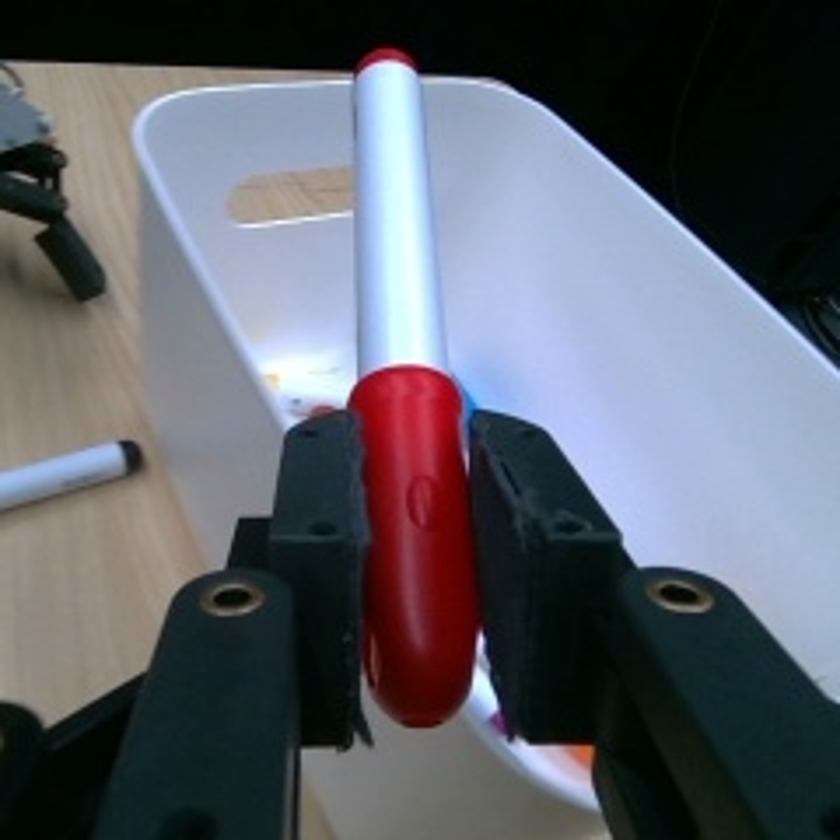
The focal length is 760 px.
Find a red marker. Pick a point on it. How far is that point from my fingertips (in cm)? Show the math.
Where the fingertips would meet: at (409, 465), depth ~ 11.2 cm
Red marker: at (418, 610), depth ~ 8.6 cm
Ahead = object depth - fingertip depth = 8.6 - 11.2 = -2.6 cm
Right of the fingertips ~ -0.1 cm
Down from the fingertips ~ 1.5 cm
Distance = sqrt(ahead**2 + right**2 + down**2) = sqrt((-2.6)**2 + (-0.1)**2 + 1.5**2) = 3.0 cm
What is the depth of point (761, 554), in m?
0.28
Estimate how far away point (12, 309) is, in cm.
38.1
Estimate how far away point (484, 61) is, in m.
1.40
